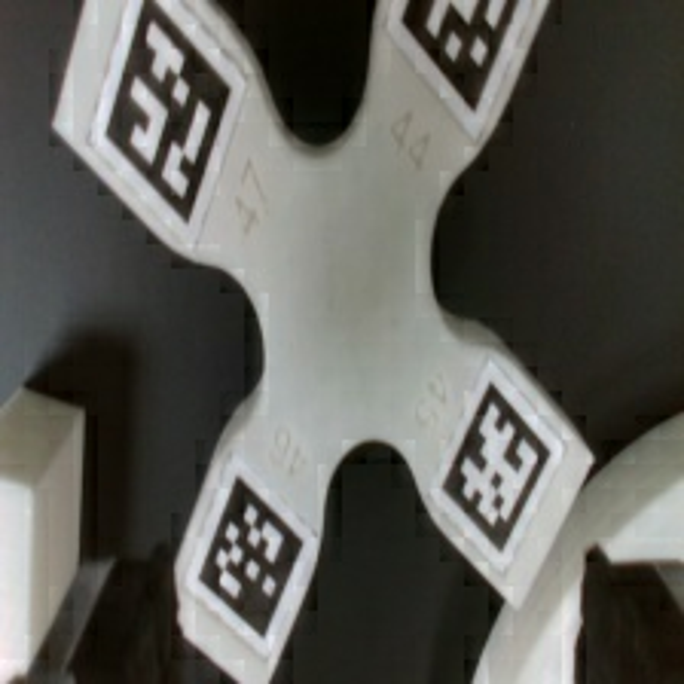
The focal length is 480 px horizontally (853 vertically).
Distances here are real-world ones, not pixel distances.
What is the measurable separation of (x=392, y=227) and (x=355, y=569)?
8.7cm

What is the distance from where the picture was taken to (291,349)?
4.48 inches

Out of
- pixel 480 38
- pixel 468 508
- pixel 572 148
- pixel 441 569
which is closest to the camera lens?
pixel 480 38

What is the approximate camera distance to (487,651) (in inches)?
6.85

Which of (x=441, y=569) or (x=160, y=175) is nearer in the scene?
(x=160, y=175)

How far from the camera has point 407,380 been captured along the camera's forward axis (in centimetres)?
11.6

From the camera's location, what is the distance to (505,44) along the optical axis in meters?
0.102

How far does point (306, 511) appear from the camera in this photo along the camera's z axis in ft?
0.400

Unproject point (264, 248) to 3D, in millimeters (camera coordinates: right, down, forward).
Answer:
(-19, -11, 109)

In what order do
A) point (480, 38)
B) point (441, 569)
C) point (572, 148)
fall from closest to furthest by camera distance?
point (480, 38), point (572, 148), point (441, 569)

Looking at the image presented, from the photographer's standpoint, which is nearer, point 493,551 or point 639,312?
point 493,551

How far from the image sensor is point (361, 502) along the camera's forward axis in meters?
0.166

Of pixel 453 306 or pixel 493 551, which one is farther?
pixel 453 306

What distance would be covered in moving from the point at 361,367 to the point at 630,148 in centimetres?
9.6

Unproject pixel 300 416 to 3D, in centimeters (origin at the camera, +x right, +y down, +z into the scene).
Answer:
(-1.1, 1.1, 11.7)

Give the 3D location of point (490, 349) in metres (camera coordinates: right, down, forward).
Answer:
(0.034, 0.002, 0.115)

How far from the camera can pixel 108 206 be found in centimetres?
14.6

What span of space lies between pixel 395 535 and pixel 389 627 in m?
0.021

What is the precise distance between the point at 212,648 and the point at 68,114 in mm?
81

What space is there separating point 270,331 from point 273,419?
1.3cm

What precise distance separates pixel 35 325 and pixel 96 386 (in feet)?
0.068

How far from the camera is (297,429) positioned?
0.386 ft

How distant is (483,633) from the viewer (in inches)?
6.99
